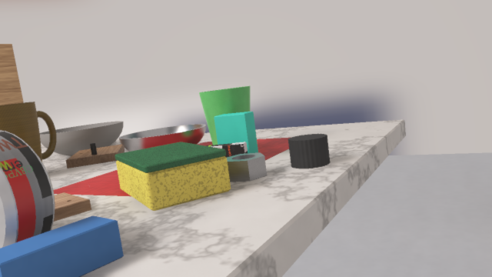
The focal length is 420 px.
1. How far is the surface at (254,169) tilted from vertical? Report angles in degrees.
0°
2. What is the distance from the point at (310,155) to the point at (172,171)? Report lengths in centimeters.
14.9 centimetres
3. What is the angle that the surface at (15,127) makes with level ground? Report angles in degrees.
87°
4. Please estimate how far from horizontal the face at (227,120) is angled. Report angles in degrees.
90°
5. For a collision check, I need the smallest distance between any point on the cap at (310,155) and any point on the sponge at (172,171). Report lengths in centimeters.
8.6 centimetres
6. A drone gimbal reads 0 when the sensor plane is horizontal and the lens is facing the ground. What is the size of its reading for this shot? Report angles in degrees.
83°
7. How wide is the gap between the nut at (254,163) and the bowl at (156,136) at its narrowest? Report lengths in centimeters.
17.3 centimetres
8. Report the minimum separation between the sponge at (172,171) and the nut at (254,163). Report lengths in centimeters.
1.4 centimetres
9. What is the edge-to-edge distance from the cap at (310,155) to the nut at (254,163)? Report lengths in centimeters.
3.2 centimetres
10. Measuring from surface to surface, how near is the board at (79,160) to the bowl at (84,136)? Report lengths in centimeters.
1.8 centimetres
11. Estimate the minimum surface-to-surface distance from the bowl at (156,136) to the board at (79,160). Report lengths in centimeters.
1.9 centimetres
